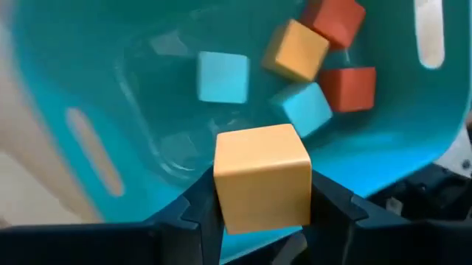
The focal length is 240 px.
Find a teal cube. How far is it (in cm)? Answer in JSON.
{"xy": [300, 102], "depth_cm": 16.8}
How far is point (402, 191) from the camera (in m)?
0.178
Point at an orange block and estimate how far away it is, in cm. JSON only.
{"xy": [348, 84], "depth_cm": 17.4}
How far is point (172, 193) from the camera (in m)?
0.177
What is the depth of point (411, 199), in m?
0.171
